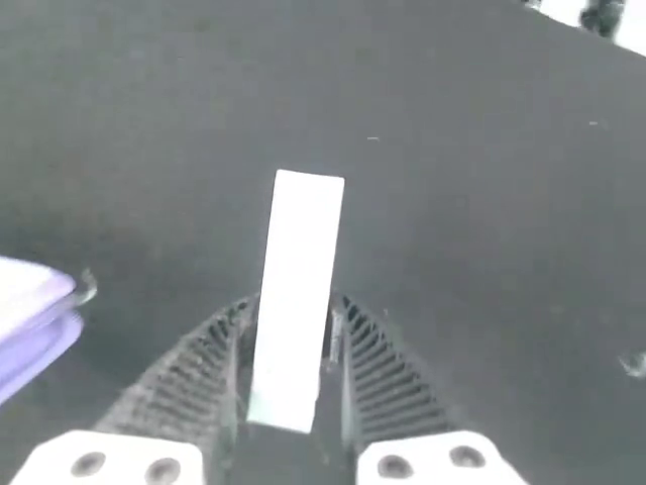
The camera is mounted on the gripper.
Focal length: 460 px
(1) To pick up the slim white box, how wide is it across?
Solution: 2 cm
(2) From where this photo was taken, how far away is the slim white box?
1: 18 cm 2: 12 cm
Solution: 2
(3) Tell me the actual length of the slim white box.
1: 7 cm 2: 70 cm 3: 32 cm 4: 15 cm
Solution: 1
